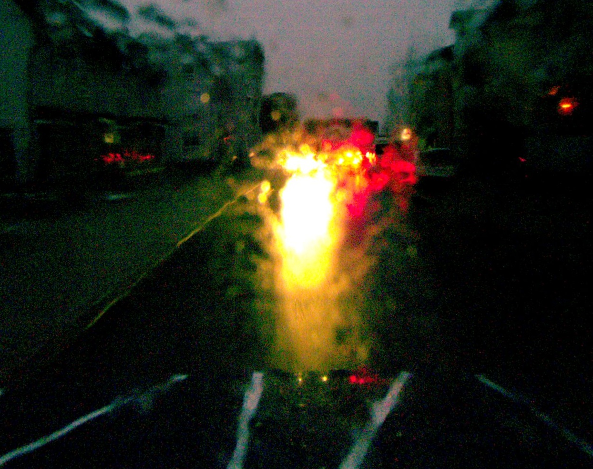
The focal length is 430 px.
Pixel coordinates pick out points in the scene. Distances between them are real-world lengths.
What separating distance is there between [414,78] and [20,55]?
63.3ft

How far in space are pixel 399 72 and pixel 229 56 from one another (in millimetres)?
21116

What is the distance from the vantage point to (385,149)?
33796 mm

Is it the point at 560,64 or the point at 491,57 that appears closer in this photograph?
the point at 560,64

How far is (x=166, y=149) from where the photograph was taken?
1471 inches

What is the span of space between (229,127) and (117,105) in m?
14.0

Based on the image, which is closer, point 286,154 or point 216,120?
point 216,120

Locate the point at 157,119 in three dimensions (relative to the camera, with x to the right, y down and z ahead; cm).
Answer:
(-1019, -818, 2980)

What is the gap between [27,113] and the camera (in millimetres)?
17800

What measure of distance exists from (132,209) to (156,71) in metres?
19.1

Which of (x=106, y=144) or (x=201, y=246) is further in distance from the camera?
(x=106, y=144)

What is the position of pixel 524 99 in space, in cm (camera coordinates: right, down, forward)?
(929, -556, 1799)

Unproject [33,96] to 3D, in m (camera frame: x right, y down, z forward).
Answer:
(-11.74, -6.01, 17.59)

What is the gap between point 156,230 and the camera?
9.49 metres

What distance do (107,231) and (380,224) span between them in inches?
244

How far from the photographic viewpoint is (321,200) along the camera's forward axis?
50.9 ft

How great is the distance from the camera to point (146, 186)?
20172 millimetres

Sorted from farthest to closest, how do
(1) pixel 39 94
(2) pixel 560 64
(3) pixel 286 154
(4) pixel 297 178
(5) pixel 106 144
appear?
(3) pixel 286 154 → (4) pixel 297 178 → (5) pixel 106 144 → (1) pixel 39 94 → (2) pixel 560 64

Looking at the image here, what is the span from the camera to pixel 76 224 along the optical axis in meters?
9.80

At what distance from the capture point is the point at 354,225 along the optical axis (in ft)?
34.2

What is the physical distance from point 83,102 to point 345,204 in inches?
604

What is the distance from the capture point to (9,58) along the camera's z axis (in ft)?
57.0

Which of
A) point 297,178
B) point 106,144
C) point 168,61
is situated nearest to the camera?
point 106,144
